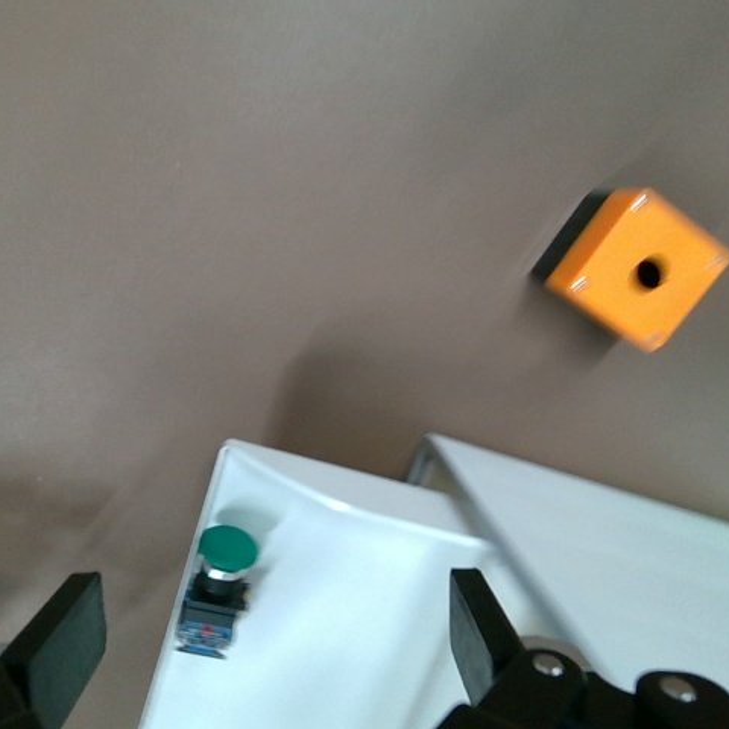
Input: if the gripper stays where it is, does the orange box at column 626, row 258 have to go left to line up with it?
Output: yes
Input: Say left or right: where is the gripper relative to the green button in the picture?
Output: right
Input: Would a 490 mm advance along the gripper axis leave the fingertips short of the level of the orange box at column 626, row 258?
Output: no
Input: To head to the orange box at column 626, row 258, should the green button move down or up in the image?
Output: up
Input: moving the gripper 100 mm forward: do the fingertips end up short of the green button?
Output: yes
